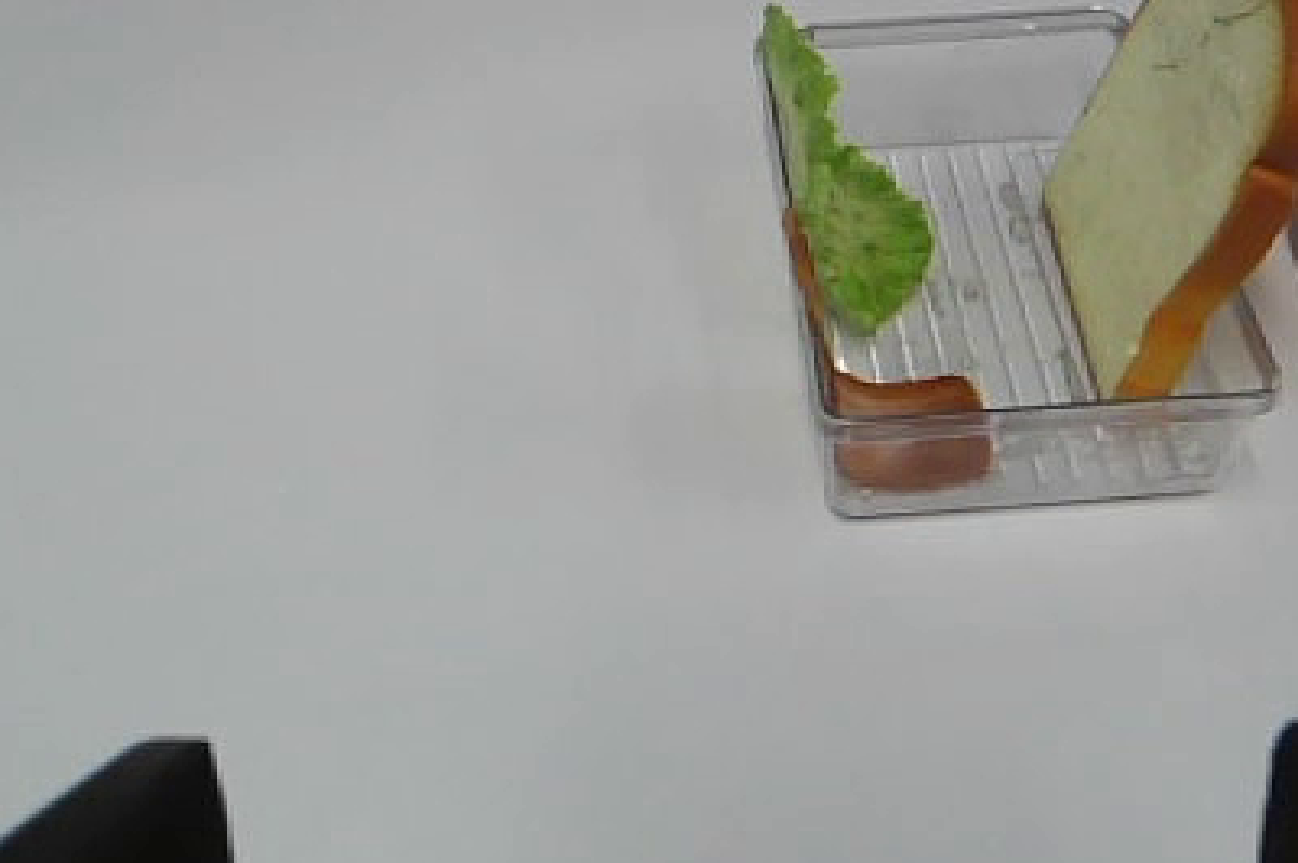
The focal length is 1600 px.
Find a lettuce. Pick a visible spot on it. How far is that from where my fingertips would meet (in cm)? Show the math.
Where the fingertips would meet: at (739, 843), depth ≈ 12.1 cm
Lettuce: at (864, 231), depth ≈ 53.7 cm
Ahead = object depth - fingertip depth = 53.7 - 12.1 = 41.6 cm
Right of the fingertips ≈ 4.2 cm
Down from the fingertips ≈ -9.6 cm
Distance = sqrt(ahead^2 + right^2 + down^2) = sqrt(41.6^2 + 4.2^2 + (-9.6)^2) = 42.9 cm
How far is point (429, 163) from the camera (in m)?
0.591
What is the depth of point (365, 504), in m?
0.485
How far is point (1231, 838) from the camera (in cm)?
41.7
